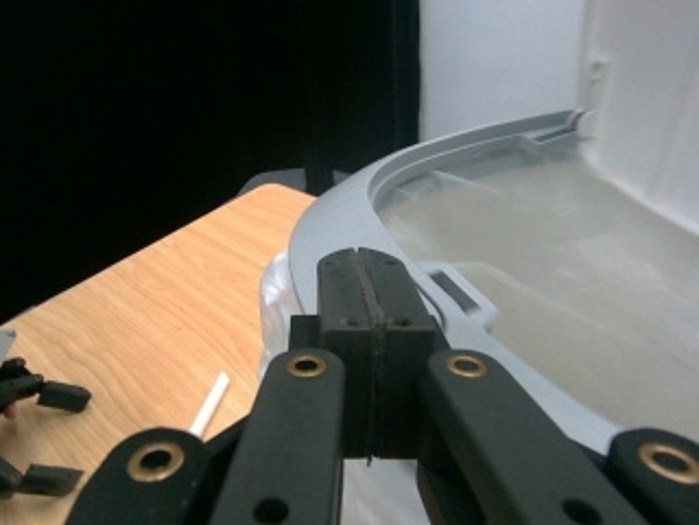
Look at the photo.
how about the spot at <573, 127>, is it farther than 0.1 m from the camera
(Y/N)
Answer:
Y
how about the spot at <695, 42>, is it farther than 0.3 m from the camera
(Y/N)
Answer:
N
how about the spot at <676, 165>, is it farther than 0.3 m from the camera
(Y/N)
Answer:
N
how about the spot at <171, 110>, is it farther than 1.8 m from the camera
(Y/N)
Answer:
N
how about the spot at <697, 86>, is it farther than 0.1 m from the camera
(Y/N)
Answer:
Y
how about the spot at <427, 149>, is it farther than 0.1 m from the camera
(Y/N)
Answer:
Y
